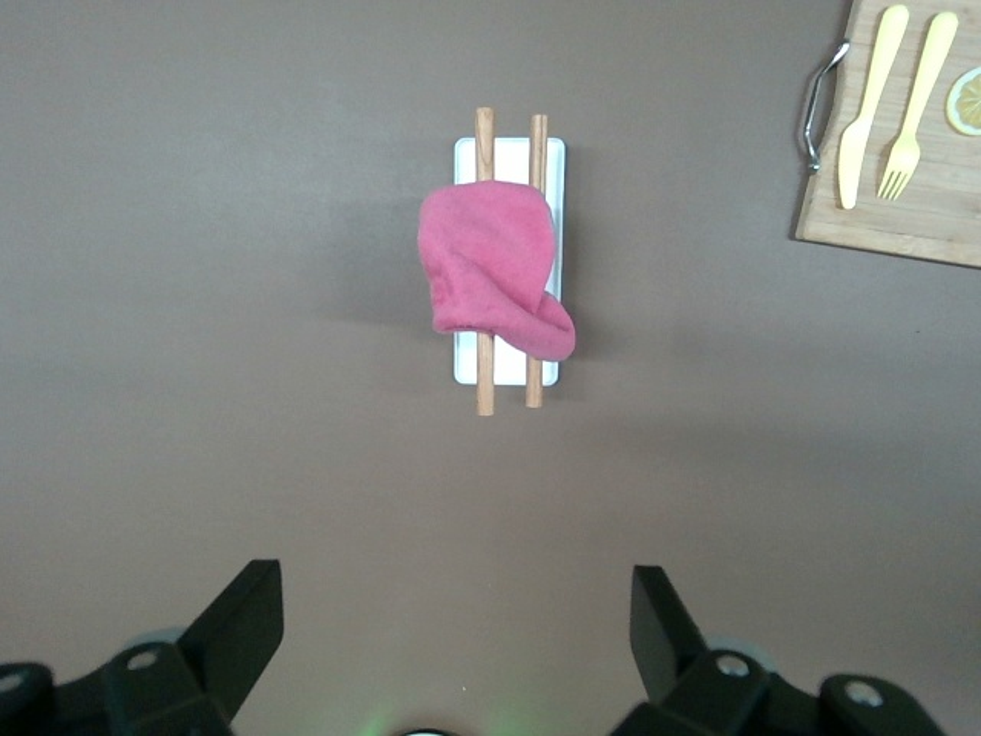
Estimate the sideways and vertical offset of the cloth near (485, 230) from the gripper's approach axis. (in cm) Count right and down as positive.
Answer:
0.2, -14.4
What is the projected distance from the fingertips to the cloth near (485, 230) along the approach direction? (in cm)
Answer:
29.2
